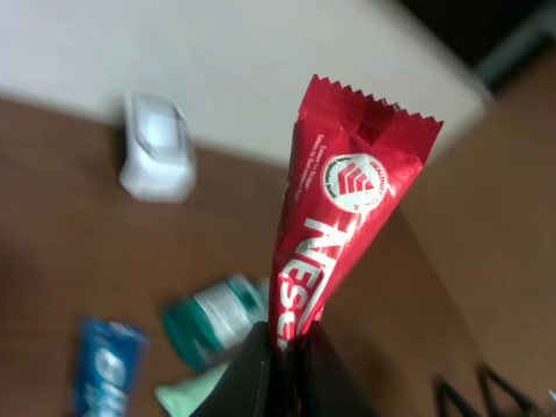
Distance of the spot at x=283, y=331 from the lens? Answer: About 0.080 meters
Tell me the distance from the viewpoint to the spot at x=397, y=394. Answer: About 0.641 meters
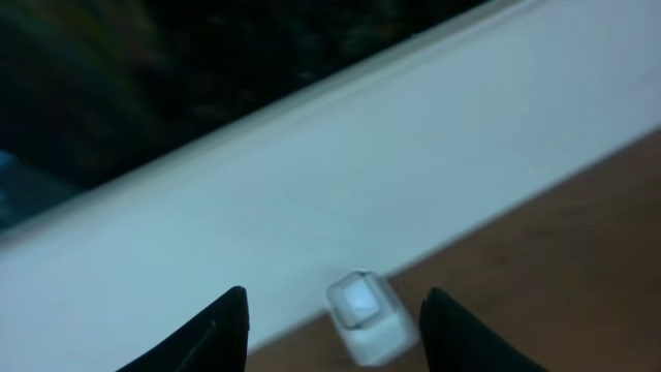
Distance of the spot at x=7, y=172 from the lens? Answer: About 0.423 meters
Tell me the distance from the viewpoint to the spot at x=118, y=197. Answer: About 0.455 meters
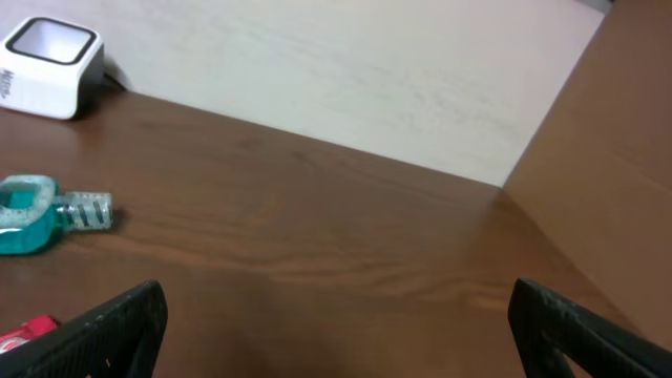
Distance of the spot at x=155, y=203 from the lens? Answer: About 0.343 meters
Tell me the distance from the viewpoint to the spot at x=436, y=341. Answer: About 0.309 meters
